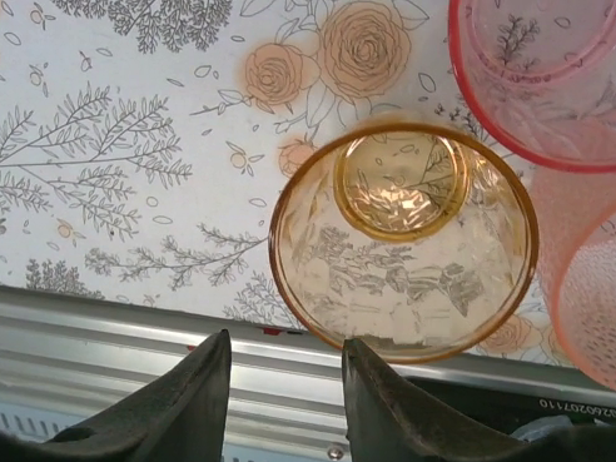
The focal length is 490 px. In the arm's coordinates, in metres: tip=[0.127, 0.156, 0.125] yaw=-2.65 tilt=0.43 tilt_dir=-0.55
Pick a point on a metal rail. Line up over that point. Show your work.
Metal rail: pixel (139, 336)
Spot straight below the gripper: (340, 216)
Error right in the picture ~ -0.125 m
Error up in the picture ~ -0.093 m
Picture right, in the arm's axes = (cos(yaw), sin(yaw)) = (cos(-2.65), sin(-2.65)) = (-0.882, -0.472)
Picture up, in the arm's axes = (-sin(yaw), cos(yaw)) = (0.472, -0.882)
Move = error right * picture right + error up * picture up = -0.125 * (-0.882, -0.472) + (-0.093) * (0.472, -0.882) = (0.066, 0.141) m
Target = tip + move = (0.127, 0.156) + (0.066, 0.141) = (0.193, 0.297) m
Distance to move = sqrt(0.066**2 + 0.141**2) = 0.156 m
Lined up before moving (within 0.02 m)? 0.156 >= 0.02, so no
